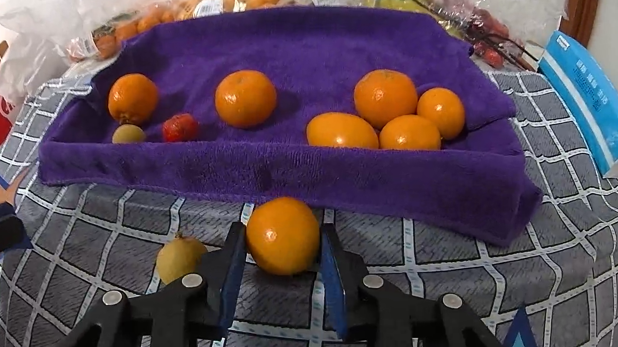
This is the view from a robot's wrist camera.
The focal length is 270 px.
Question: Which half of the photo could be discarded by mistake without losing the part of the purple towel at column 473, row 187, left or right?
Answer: left

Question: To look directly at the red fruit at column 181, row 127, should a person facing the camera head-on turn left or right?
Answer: right

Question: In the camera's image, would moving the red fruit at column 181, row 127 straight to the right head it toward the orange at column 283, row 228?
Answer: yes

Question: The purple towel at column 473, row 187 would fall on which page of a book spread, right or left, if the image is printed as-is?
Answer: right

